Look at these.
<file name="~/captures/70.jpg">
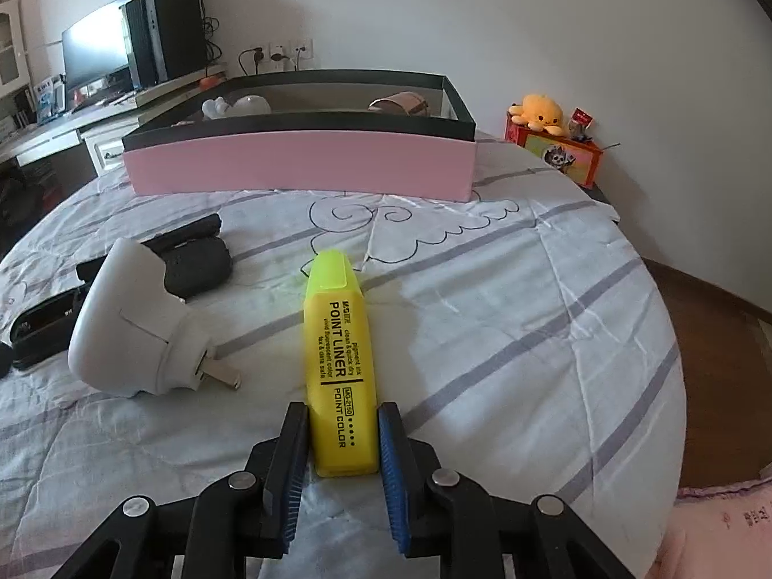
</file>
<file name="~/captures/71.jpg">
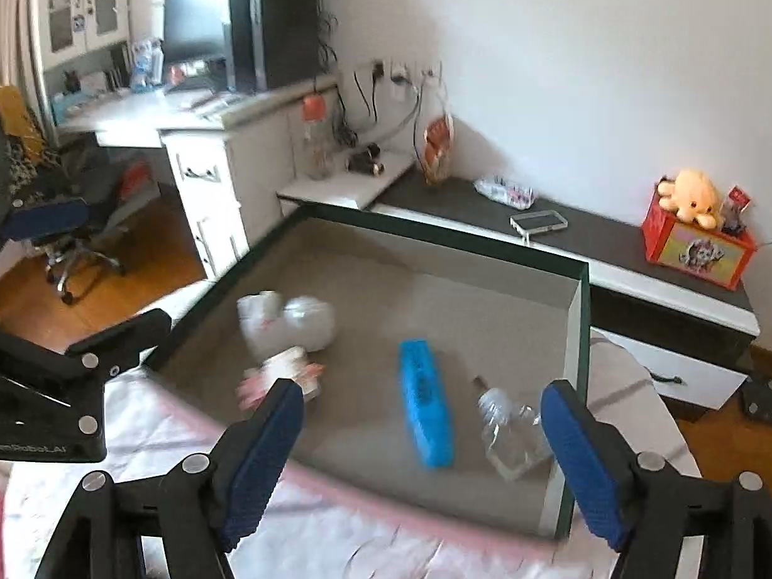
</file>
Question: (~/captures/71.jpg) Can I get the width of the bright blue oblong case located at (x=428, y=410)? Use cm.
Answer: 2.9

